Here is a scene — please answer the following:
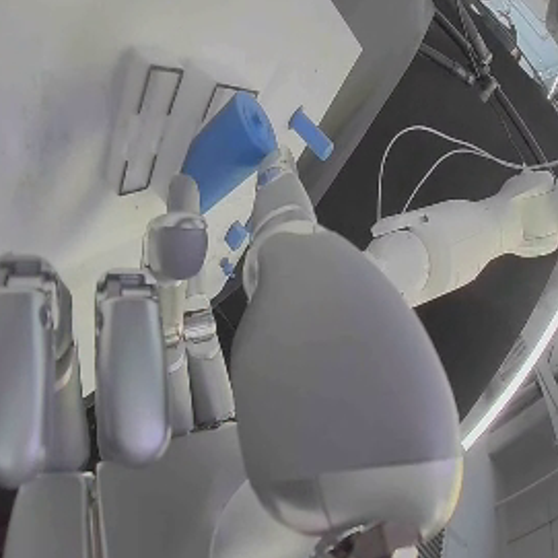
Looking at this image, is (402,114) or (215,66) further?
(402,114)

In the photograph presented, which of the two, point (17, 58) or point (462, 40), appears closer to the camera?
point (17, 58)

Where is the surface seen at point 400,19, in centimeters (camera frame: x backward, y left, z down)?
(-31.1, -18.4, -29.0)

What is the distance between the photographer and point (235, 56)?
13.2cm

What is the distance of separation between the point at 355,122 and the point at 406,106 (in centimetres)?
25.8

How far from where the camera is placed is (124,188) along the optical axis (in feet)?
0.376

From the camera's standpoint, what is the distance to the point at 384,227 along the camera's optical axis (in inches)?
14.64

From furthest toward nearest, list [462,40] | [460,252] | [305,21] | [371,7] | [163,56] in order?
1. [462,40]
2. [460,252]
3. [371,7]
4. [305,21]
5. [163,56]

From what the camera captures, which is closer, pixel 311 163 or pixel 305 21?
pixel 305 21

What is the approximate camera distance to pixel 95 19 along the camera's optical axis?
62mm

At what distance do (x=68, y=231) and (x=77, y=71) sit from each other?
6.9cm

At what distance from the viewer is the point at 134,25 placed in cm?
7.6

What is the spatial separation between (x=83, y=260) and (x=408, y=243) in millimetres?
361

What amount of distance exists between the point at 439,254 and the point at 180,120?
35.7cm

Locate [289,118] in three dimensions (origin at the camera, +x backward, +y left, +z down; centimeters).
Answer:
(-23.3, -1.2, -11.5)

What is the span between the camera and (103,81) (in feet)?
0.264

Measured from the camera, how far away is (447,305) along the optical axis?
98.1 centimetres

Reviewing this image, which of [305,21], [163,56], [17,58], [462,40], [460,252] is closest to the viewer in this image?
[17,58]

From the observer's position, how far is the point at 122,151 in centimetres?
10.2

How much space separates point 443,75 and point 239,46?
68.6 centimetres

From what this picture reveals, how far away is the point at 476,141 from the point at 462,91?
0.339 feet

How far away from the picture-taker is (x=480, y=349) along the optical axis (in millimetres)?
973

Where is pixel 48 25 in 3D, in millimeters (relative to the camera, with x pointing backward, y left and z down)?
(-50, 68, -62)
